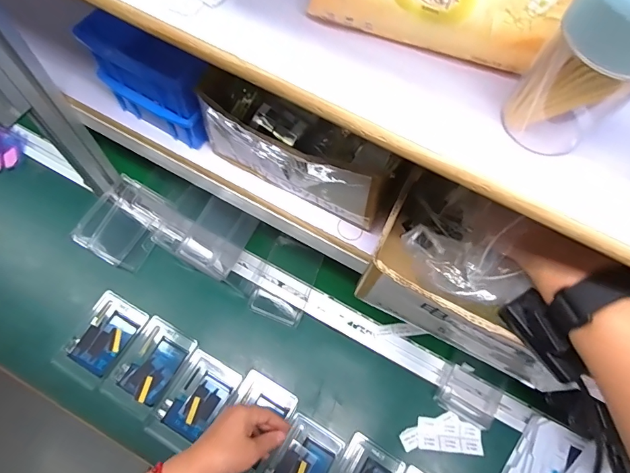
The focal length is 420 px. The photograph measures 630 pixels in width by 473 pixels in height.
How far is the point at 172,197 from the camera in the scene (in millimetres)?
712

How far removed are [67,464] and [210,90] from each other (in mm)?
1643

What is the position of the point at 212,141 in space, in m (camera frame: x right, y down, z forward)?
(-0.121, -0.113, 0.498)

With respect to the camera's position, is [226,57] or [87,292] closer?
[226,57]

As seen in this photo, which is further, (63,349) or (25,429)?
(25,429)

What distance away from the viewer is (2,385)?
4.474 feet

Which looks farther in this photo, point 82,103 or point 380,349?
point 380,349

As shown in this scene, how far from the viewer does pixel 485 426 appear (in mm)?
617

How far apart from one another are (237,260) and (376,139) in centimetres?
48.9

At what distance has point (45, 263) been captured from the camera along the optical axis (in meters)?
0.687

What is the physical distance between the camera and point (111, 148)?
2.148 feet

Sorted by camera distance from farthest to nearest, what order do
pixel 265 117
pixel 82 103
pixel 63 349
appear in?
pixel 63 349
pixel 82 103
pixel 265 117

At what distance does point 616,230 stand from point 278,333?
1.575 feet

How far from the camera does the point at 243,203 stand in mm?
703

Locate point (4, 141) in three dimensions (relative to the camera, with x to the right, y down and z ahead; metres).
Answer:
(-0.571, -0.174, 0.771)

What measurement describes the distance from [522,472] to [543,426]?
73 millimetres

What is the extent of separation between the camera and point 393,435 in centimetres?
62.4

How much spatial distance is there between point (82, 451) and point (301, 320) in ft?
4.379

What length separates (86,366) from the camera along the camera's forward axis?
2.044ft

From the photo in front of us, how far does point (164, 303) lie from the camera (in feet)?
2.212

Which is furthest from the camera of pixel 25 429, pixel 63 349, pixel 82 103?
pixel 25 429

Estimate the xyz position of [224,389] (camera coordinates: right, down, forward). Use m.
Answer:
(-0.136, 0.229, 0.628)

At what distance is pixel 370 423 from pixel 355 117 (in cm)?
52.8
